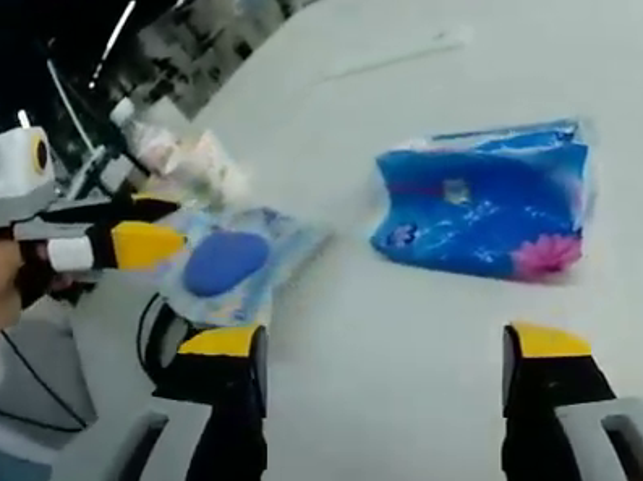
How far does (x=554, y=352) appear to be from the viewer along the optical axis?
0.250 ft

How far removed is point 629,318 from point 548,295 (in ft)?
0.15

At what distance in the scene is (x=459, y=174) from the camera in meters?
0.19

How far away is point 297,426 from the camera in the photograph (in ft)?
0.63

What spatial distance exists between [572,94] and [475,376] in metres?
0.21

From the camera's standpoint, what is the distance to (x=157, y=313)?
354 mm

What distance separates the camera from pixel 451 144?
0.24 meters

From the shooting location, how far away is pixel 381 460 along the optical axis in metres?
0.15

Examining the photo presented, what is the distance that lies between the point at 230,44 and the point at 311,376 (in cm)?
524.3

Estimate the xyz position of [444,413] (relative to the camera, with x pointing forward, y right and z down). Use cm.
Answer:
(14.7, 5.6, 8.9)

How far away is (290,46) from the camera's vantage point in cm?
72.4

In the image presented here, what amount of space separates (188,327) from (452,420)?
249mm

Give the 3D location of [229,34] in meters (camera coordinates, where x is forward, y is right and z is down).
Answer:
(4.232, -1.470, -2.887)

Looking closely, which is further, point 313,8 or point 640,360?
point 313,8

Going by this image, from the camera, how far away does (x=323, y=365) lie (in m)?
0.21

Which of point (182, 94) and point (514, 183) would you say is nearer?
point (514, 183)

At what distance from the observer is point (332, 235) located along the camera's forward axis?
0.874ft

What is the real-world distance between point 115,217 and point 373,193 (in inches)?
9.09

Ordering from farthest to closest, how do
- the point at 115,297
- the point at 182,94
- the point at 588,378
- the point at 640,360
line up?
the point at 182,94
the point at 115,297
the point at 640,360
the point at 588,378

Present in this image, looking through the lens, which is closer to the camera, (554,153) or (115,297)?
(554,153)

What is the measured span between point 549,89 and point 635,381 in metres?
0.22

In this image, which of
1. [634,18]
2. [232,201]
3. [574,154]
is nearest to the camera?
[574,154]

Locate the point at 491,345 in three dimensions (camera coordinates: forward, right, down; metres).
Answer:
(0.151, 0.081, 0.056)
